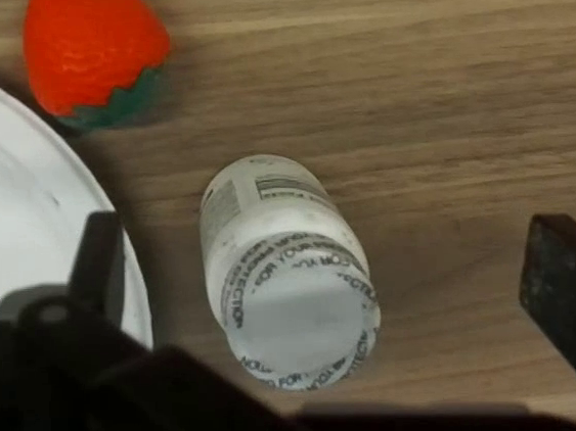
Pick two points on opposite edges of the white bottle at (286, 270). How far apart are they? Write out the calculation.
Physical size ~ 4.4 cm
Edges: (212, 308), (355, 236)
Apparent size = sqrt((355 - 212)**2 + (308 - 236)**2) = 160 px
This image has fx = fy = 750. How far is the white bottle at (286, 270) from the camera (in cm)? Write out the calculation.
Distance = focal length * physical size / apparent size = 750 * 4.4 / 160 = 20.6 cm
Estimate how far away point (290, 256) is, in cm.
18.7
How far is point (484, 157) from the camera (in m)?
0.270
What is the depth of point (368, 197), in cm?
27.3
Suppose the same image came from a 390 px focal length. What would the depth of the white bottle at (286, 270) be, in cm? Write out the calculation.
Distance = focal length * physical size / apparent size = 390 * 4.4 / 160 = 10.7 cm
